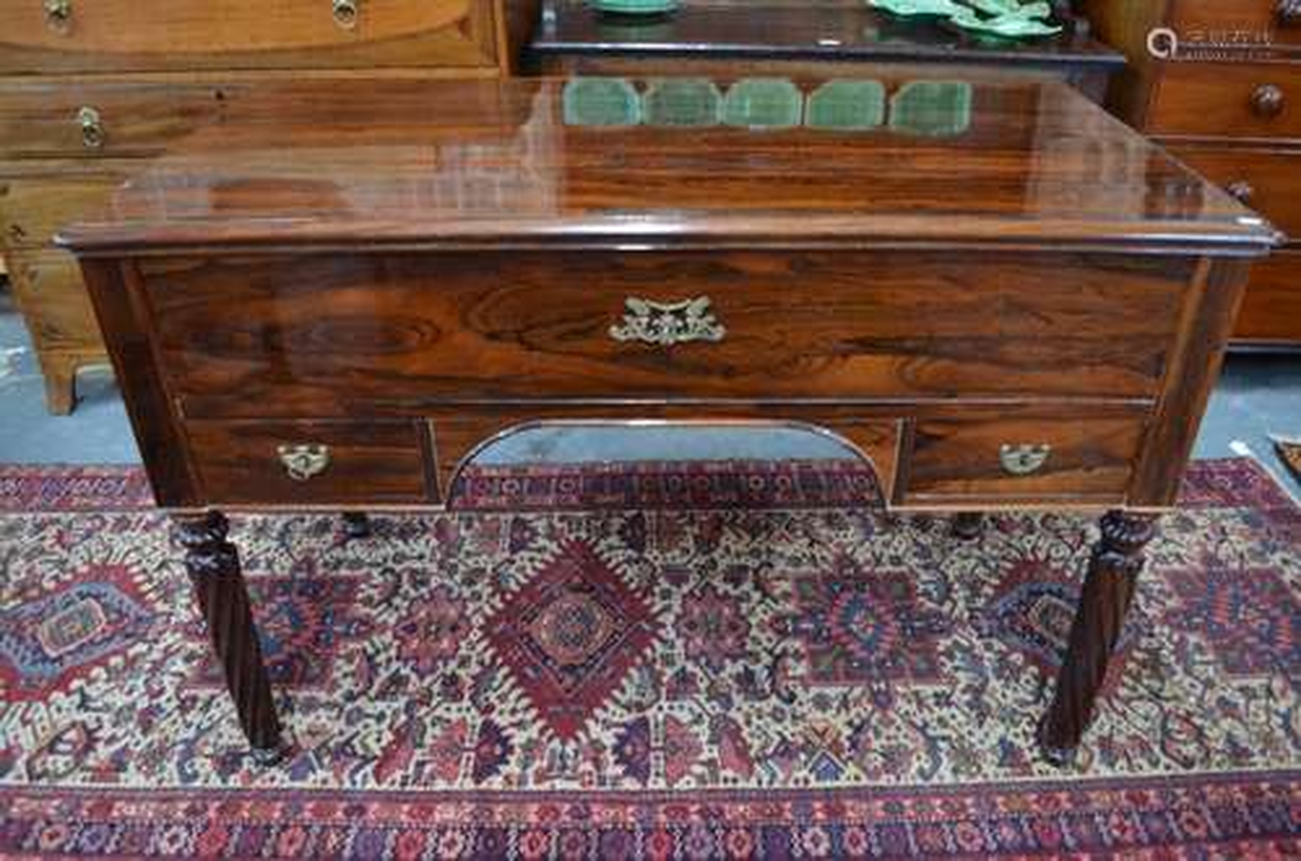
| the long drawer at pixel (654,308) camera depth (m) | 1.42 |
| distance from camera to the mahogany sideboard at pixel (664,308) (m) | 1.42 |
| distance from camera to the ornate brass escutcheon at pixel (667,321) (m) | 1.43 |
| deeper object, the spot at (493,420) vs the spot at (1299,118) | spot at (1299,118) |
